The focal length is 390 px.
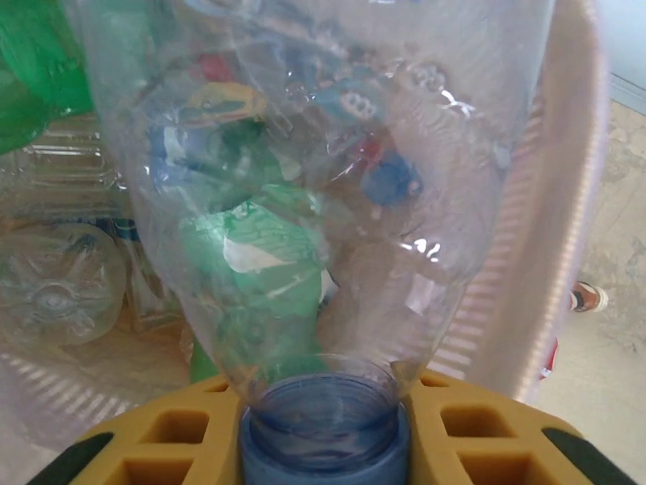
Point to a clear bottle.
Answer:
[303, 182]

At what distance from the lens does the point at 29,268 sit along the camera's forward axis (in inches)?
6.53

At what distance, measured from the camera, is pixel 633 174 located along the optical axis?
1.771ft

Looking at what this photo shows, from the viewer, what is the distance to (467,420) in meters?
0.071

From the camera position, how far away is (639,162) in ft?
1.789

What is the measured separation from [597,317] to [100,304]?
55.6 cm

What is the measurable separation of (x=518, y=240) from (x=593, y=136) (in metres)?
0.042

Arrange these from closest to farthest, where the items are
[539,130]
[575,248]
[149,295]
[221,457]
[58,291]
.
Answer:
[221,457] → [575,248] → [539,130] → [58,291] → [149,295]

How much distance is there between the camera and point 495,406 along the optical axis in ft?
0.231

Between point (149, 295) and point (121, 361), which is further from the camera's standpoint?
point (149, 295)

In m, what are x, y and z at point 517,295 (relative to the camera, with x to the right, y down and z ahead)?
(0.069, 0.019, 0.136)

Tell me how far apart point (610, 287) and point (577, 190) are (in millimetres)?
480

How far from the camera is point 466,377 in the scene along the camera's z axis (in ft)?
0.440

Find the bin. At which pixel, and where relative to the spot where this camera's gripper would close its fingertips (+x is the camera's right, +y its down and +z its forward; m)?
(575, 201), offset (0.086, -0.047, 0.037)

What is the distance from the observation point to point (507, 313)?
0.446 feet

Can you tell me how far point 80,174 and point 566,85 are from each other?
0.210m

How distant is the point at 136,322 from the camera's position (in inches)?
9.46

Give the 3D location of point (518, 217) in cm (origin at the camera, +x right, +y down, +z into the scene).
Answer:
(7.5, -0.8, 14.8)

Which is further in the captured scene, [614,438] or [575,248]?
[614,438]
